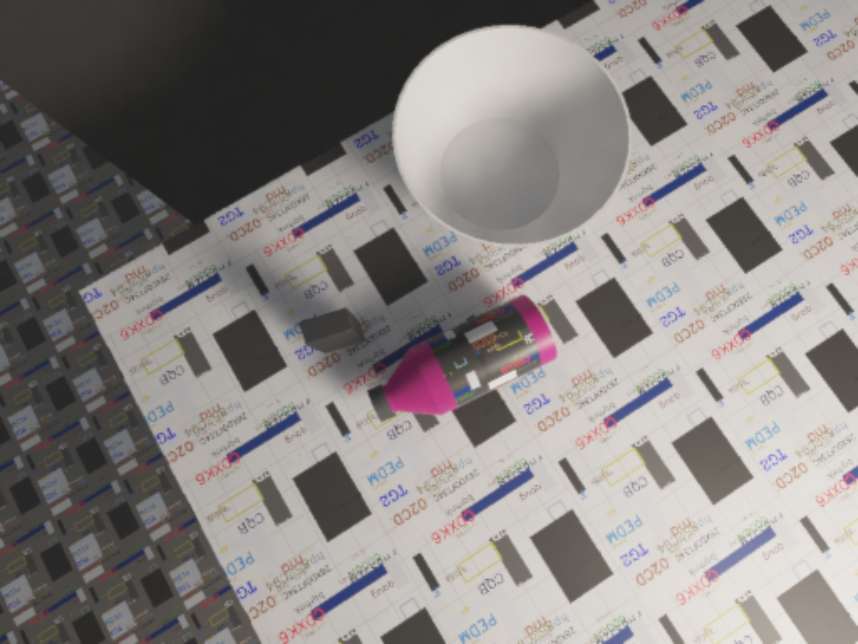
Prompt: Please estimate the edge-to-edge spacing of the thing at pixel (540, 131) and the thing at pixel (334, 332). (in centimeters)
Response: 9.9 cm

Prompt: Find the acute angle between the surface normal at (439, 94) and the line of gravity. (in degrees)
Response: 62 deg

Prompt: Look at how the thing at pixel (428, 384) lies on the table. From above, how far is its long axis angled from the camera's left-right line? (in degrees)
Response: 26 deg

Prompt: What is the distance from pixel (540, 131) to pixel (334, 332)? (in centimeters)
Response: 28.5 cm

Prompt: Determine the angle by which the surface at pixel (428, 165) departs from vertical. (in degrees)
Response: 31 deg

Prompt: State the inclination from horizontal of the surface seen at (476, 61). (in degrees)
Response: 64 deg

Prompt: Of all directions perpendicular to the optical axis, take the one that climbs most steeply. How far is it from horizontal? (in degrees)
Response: 9 deg

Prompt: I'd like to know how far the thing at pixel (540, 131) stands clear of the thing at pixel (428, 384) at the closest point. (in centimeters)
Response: 4.2 cm

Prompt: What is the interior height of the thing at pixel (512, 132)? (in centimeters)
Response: 7.4 cm

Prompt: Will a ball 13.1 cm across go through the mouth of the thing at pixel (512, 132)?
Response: yes

